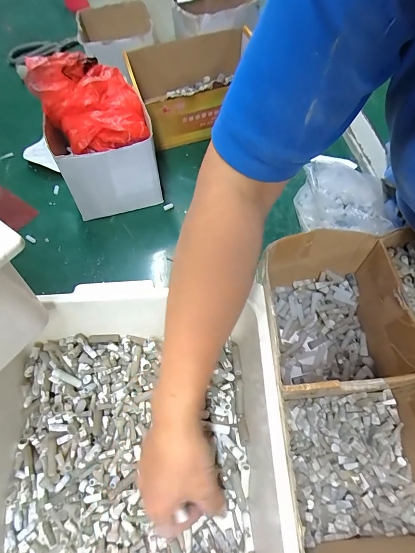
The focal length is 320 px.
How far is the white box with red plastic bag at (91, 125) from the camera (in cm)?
46.8
